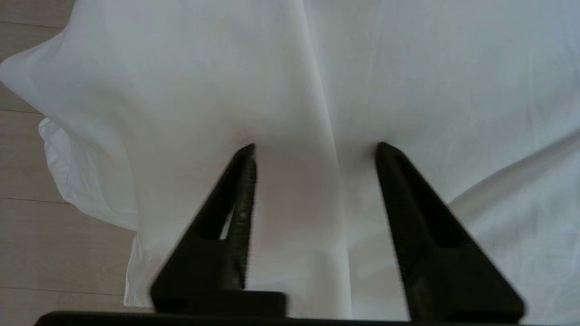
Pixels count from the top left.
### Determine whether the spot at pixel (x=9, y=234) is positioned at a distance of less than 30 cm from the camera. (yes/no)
no

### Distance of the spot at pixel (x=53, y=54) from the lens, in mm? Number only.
140

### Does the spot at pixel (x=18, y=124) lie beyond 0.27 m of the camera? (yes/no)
yes

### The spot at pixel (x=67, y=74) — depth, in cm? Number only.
14.1

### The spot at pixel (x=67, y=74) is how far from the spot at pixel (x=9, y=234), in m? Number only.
0.769

